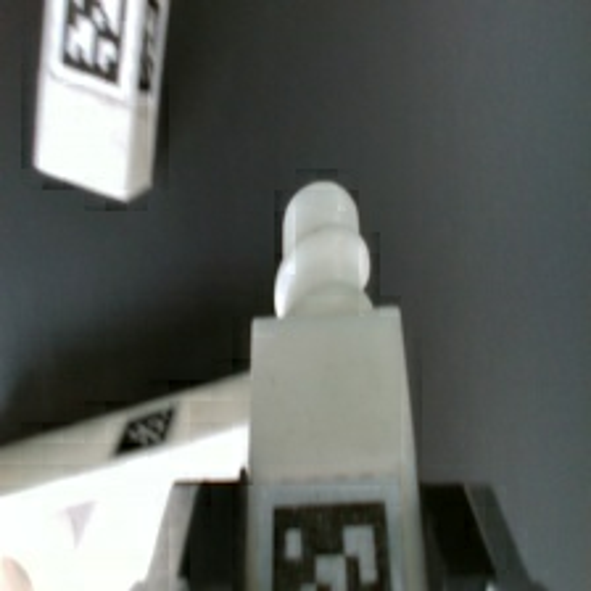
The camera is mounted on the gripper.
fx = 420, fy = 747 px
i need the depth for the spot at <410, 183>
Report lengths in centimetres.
roughly 18.0 centimetres
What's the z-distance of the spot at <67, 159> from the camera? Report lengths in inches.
roughly 5.5 inches
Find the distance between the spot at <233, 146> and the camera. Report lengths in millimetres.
roughly 172 millimetres
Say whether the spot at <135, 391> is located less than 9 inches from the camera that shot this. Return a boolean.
true
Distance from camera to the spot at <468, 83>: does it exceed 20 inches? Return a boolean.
false
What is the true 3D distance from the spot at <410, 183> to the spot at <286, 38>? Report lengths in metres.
roughly 0.063 metres
